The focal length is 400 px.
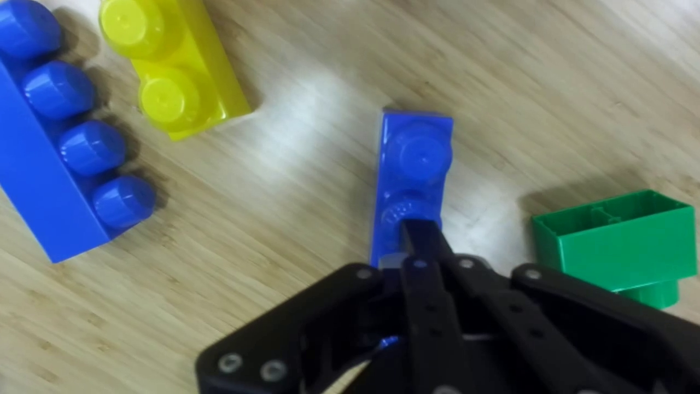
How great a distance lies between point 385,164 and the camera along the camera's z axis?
17.3cm

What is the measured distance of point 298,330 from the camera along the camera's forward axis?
0.10 metres

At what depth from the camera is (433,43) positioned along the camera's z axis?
20.4cm

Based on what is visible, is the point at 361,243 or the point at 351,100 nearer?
the point at 351,100

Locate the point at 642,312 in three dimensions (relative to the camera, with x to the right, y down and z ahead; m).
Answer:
(0.075, 0.029, 0.103)

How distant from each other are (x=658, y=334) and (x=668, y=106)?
165 mm

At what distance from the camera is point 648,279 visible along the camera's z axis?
0.20 m

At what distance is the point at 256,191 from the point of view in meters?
0.23

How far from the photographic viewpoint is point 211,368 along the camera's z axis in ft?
0.27

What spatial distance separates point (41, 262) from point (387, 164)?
0.23m

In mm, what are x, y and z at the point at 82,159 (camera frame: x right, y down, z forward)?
(-136, -20, 203)

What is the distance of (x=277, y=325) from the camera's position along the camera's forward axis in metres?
0.10

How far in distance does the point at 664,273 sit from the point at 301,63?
0.688 feet

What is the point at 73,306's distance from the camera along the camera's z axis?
0.849 ft

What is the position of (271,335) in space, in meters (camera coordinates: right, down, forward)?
(-0.018, 0.032, 0.093)

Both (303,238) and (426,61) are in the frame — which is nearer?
(426,61)

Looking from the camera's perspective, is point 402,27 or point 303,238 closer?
point 402,27

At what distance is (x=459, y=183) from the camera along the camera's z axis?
0.22m

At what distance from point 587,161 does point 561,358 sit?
172 mm

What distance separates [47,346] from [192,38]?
0.23 m

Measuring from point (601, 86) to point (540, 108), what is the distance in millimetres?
31
